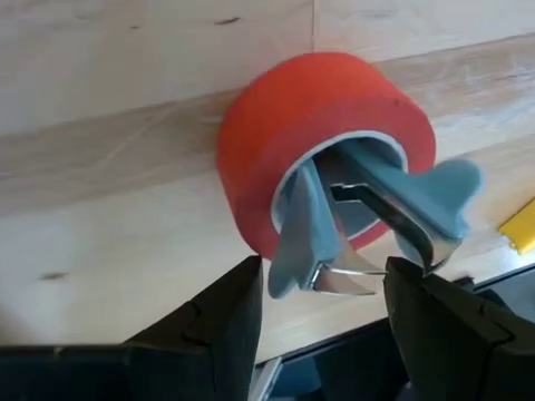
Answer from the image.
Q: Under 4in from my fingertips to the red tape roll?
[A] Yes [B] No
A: A
